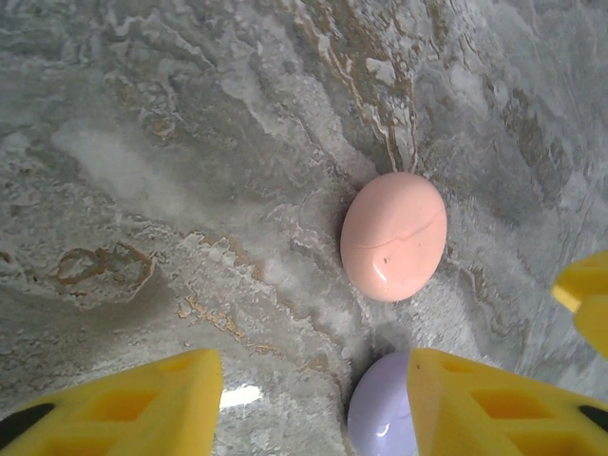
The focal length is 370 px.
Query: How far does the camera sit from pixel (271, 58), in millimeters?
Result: 111 mm from the camera.
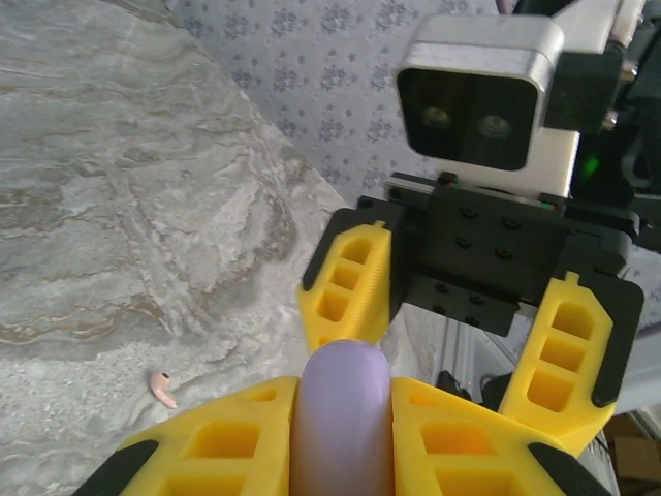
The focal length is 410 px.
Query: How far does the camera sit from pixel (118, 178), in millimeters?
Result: 402 mm from the camera.
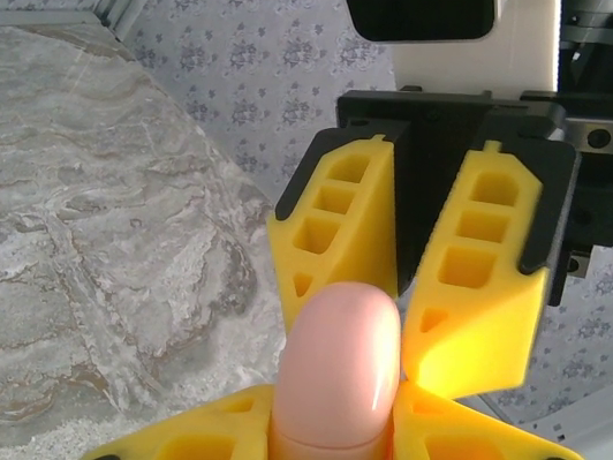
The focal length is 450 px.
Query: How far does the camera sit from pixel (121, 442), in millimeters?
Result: 66 mm from the camera.
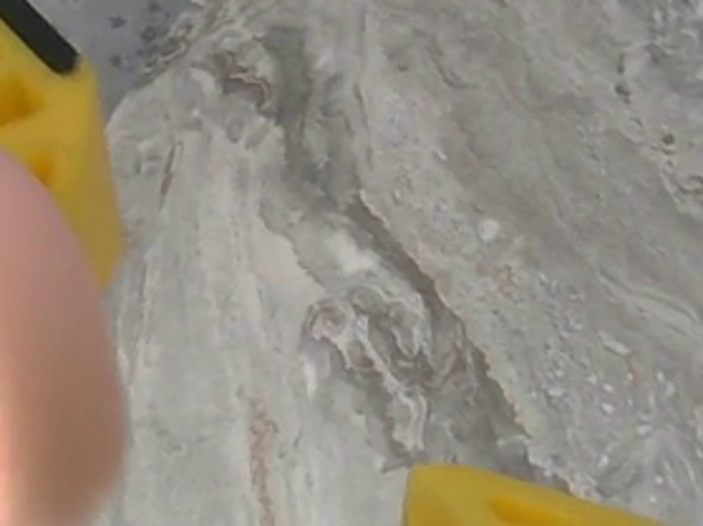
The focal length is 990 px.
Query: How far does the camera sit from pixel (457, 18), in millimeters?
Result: 523 mm from the camera.
